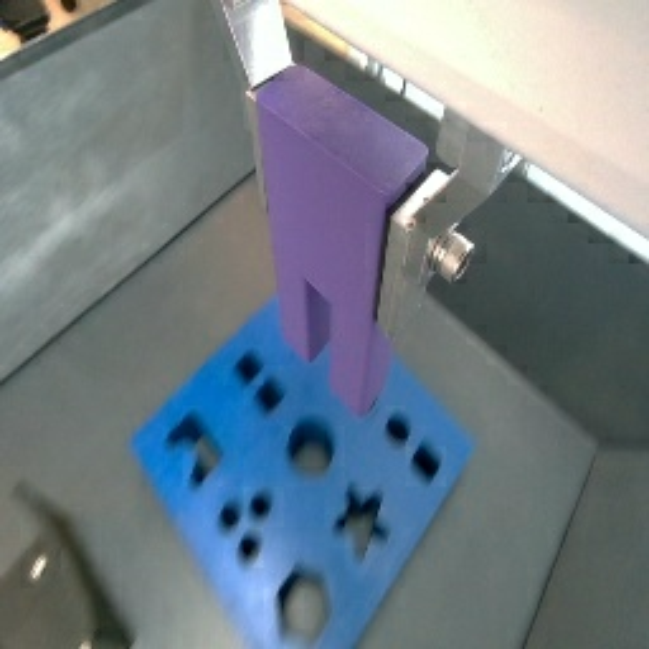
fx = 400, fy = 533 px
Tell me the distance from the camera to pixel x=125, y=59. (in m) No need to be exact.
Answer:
0.50 m
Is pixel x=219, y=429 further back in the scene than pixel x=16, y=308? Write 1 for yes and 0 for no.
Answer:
0
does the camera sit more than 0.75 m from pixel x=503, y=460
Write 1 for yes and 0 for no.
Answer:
0
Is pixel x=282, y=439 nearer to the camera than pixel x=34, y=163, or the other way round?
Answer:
pixel x=282, y=439
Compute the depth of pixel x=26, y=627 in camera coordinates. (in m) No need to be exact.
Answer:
0.34 m
